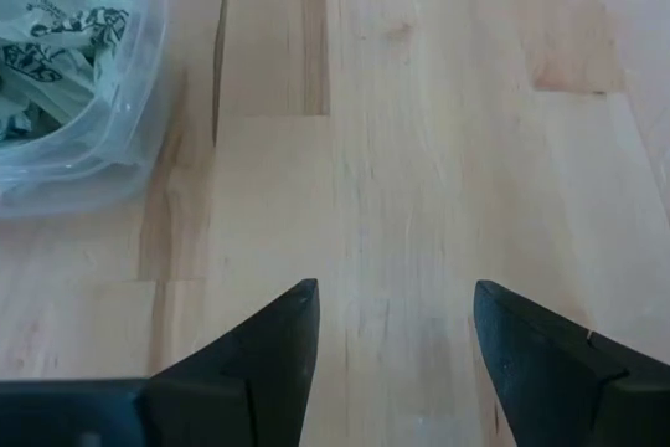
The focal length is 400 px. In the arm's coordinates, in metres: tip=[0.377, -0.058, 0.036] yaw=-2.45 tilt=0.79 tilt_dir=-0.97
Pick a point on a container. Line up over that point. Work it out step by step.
Container: at (47, 112)
Spot straight below the gripper: (385, 318)
Gap right in the picture ≈ -0.107 m
Gap up in the picture ≈ 0.053 m
Picture right, in the arm's axes = (cos(yaw), sin(yaw)) = (cos(-2.45), sin(-2.45)) = (-0.770, -0.638)
Picture up, in the arm's axes = (-sin(yaw), cos(yaw)) = (0.638, -0.770)
Move = gap right × picture right + gap up × picture up = -0.107 × (-0.770, -0.638) + 0.053 × (0.638, -0.770) = (0.116, 0.027) m
Target = tip + move = (0.377, -0.058) + (0.116, 0.027) = (0.493, -0.031) m
Length of the move = √(0.116² + 0.027²) = 0.119 m
Lined up to begin with (within 0.02 m)? 0.119 ≥ 0.02, so no
